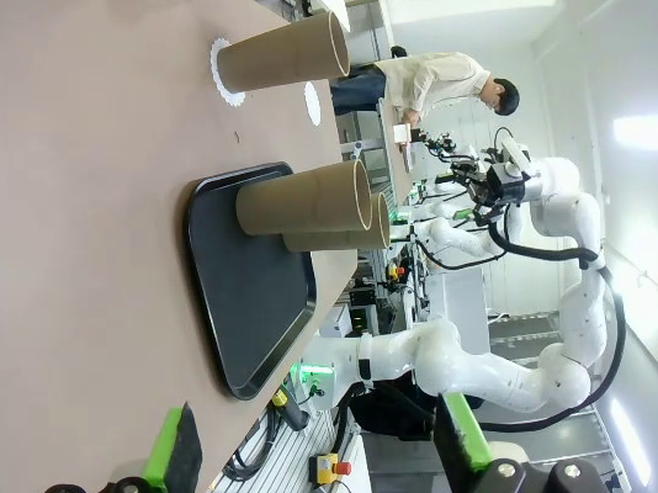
Work out how far the spot at pixel x=399, y=314 is from the camera's viewpoint. (Unit: cm) Format: JSON
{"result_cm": 265.3}
What distance separates the spot at pixel x=291, y=123 from the camera (cm)? Format: JSON
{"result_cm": 78.3}
Judging by depth only, is the spot at pixel x=473, y=338 nearer to the viewer than the spot at pixel x=232, y=6? Format: JSON
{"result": false}
how far away is the spot at pixel x=132, y=150 from the camera in this shot
(Unit: cm) Format: JSON
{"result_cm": 37.1}
Hey, which is nearer the camera, the spot at pixel x=292, y=110 or the spot at pixel x=635, y=247? Format: JSON
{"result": "spot at pixel x=292, y=110"}
